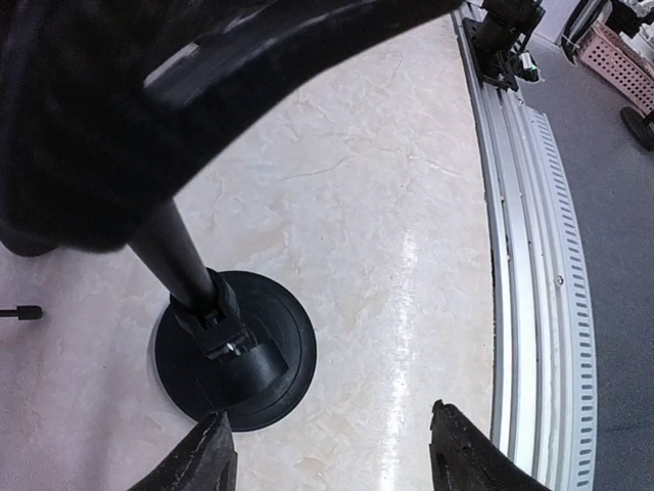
1. Depth-wise, the surface at (542,358) or the surface at (639,198): which comes first?
surface at (542,358)
2. closer to camera: the surface at (584,136) or the surface at (209,234)?
surface at (209,234)
3. Distance between the surface at (412,209) and the surface at (584,136) please
In centimetres, please. A rough figure will do. Digits only.
38
